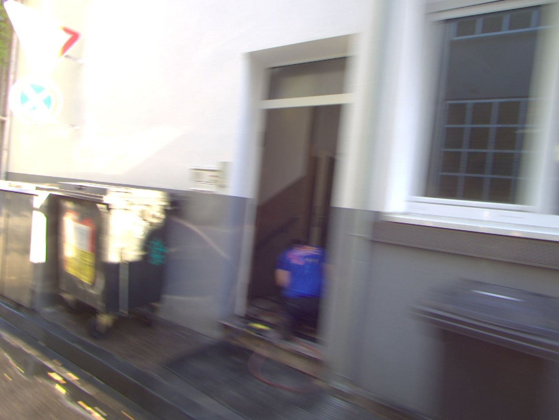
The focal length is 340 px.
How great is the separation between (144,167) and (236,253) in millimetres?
1651

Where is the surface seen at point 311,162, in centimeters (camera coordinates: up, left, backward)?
(65, -46, -487)

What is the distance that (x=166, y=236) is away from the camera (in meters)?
3.61

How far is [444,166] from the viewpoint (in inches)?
99.8

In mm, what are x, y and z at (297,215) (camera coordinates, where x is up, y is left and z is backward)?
(-67, -252, -4848)

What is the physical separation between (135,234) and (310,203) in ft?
9.03

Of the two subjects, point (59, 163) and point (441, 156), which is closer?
point (441, 156)

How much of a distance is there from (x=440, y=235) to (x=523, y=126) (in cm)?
90

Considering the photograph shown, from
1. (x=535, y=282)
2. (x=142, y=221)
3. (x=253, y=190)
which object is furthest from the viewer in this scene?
(x=253, y=190)

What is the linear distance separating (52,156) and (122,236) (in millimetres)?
3219

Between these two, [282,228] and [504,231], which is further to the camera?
[282,228]

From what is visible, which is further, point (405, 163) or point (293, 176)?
point (293, 176)

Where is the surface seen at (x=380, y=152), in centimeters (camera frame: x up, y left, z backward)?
(42, -77, -258)

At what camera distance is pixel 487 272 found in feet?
6.90

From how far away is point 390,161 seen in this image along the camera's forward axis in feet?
8.31

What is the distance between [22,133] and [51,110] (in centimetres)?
193

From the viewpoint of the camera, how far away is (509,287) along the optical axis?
6.70 feet

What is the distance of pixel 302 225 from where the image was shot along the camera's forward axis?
4.84 metres

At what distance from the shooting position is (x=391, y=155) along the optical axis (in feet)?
8.33

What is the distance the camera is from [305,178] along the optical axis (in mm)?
4775

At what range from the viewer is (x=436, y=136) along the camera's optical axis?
2.60 metres

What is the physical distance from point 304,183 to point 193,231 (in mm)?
1803

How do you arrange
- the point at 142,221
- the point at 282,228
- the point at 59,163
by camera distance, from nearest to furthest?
the point at 142,221, the point at 282,228, the point at 59,163
